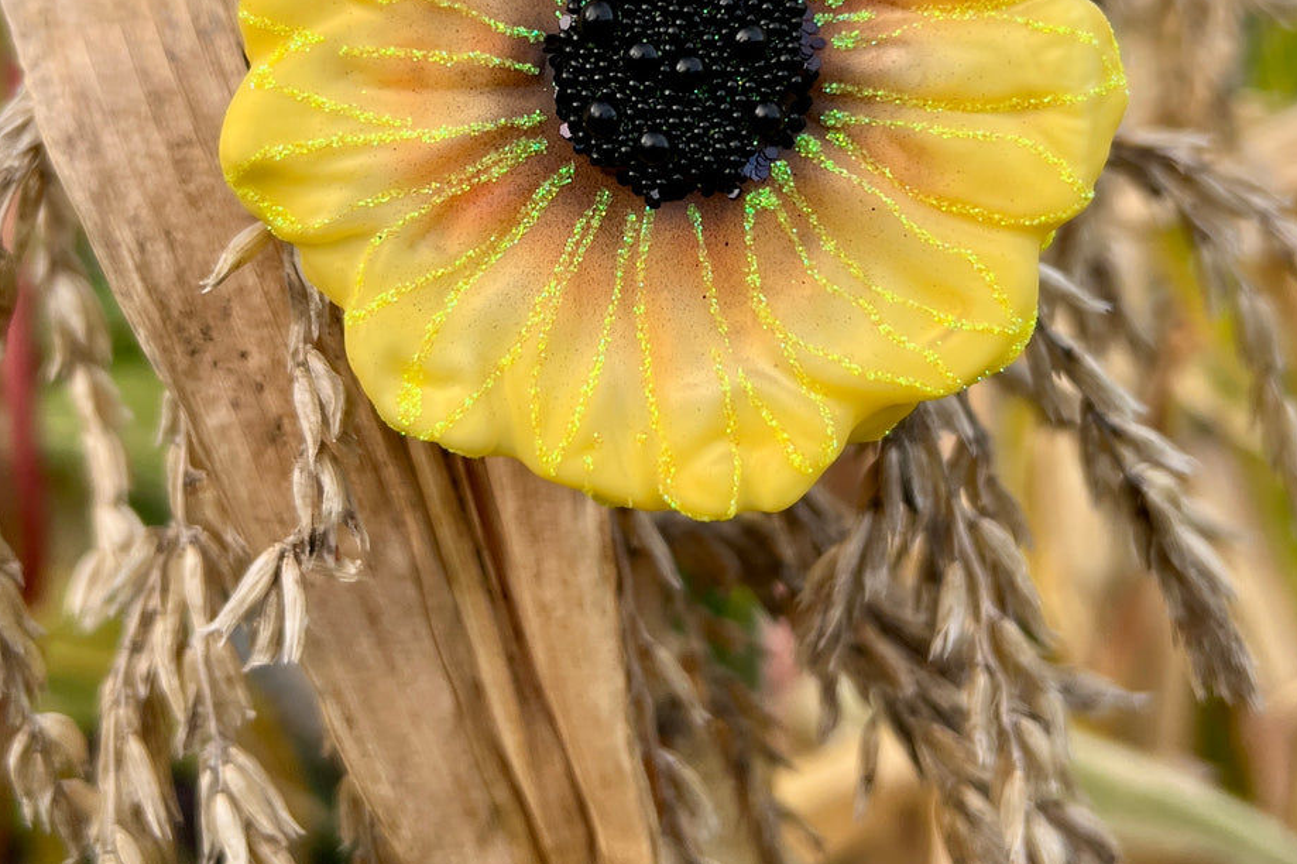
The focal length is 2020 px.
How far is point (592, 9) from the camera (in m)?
0.177
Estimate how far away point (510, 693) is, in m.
0.196
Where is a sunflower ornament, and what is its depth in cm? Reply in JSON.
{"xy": [668, 48], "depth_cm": 17.5}
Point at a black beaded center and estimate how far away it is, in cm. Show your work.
Pixel: (683, 67)
Endpoints: (562, 123), (810, 10)
Span in pixels = sqrt((810 - 562)^2 + (123 - 10)^2) = 273 px
Real span ≈ 2.4 cm
Depth = focal length * real span / span in pixels = 2020 * 2.4 / 273 = 17.8 cm
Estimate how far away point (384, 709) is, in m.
0.191
